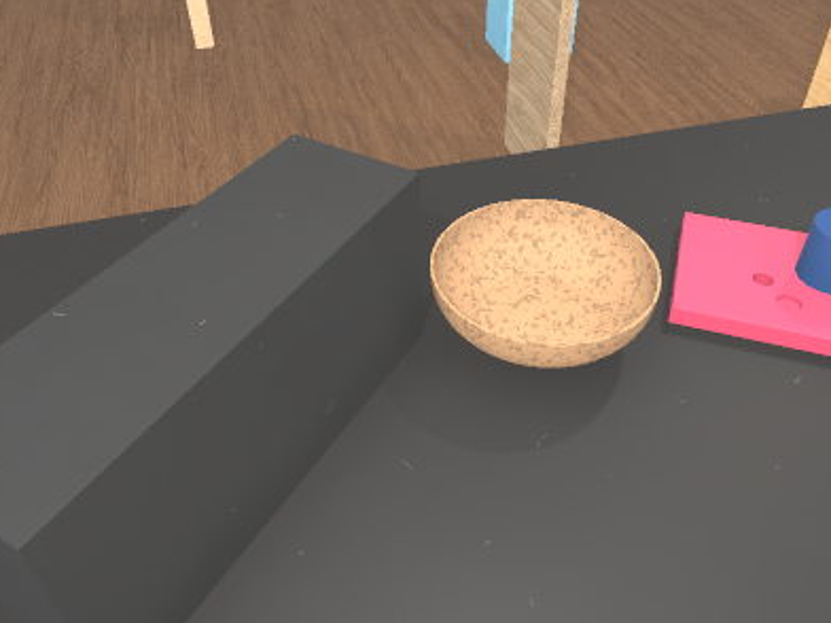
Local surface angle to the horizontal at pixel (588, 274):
34°
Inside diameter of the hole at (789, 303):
1.7 cm
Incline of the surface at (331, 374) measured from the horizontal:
90°
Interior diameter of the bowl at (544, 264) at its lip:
13.9 cm
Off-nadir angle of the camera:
47°
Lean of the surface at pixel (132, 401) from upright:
90°
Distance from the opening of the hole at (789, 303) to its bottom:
0.4 cm
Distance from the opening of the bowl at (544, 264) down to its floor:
4.3 cm
